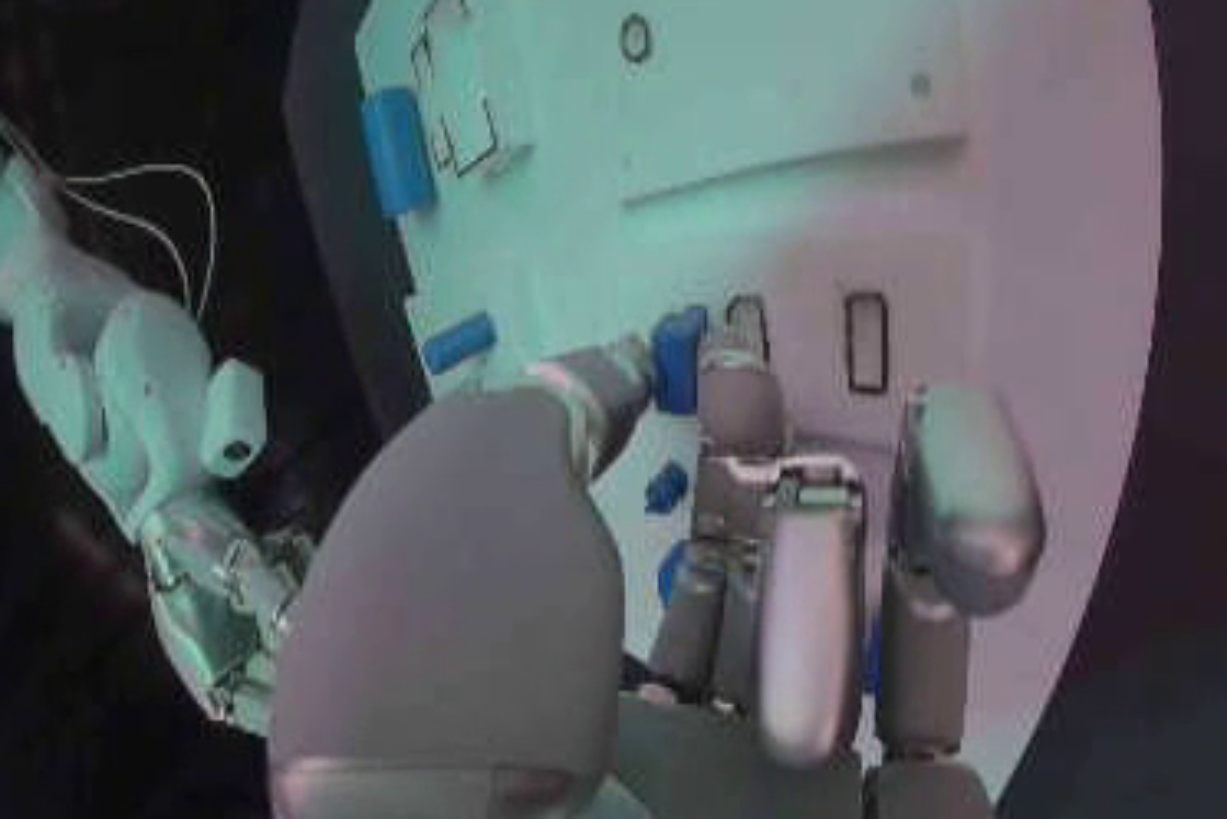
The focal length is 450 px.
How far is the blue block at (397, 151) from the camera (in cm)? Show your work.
Actual size: about 5.4 cm
Edge pixels: (385, 89), (410, 212)
Size in the image = sqrt((410 - 385)^2 + (212 - 89)^2) = 126 px
Depth = focal length * actual size / size in the image = 450 * 5.4 / 126 = 19.3 cm
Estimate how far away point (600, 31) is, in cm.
11.7
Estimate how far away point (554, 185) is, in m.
0.152
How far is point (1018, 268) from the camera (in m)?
0.074
